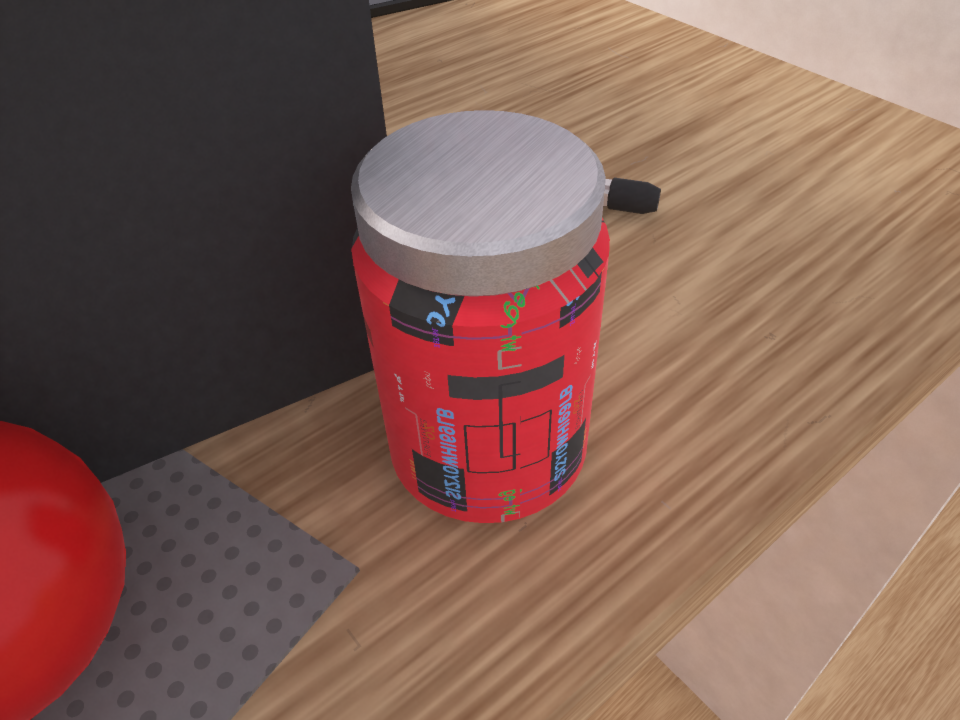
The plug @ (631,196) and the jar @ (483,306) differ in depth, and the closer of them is the jar.
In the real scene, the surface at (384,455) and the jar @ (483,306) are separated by 4.0 inches, point to point.
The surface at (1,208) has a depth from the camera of 7.1 inches.
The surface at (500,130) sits 7.5 inches from the camera.
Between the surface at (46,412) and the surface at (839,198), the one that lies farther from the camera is the surface at (839,198).
